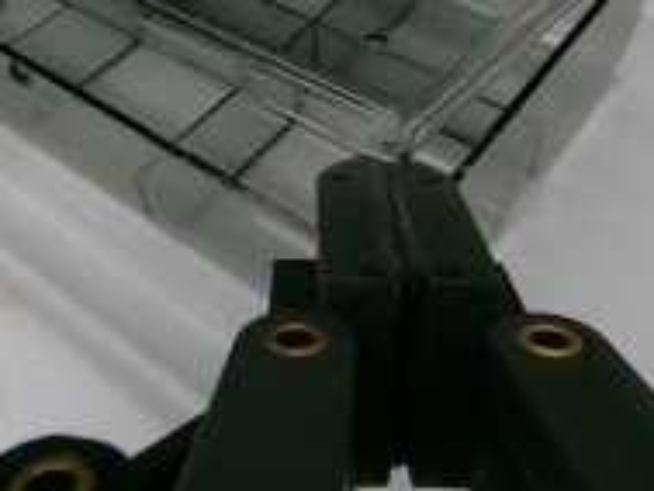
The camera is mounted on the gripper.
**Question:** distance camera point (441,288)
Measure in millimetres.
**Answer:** 71 mm

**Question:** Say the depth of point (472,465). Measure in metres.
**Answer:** 0.077 m

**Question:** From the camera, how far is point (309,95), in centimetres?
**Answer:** 10.0 cm

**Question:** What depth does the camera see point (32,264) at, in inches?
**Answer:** 6.9 in

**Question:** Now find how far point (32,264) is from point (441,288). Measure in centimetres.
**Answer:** 13.1 cm

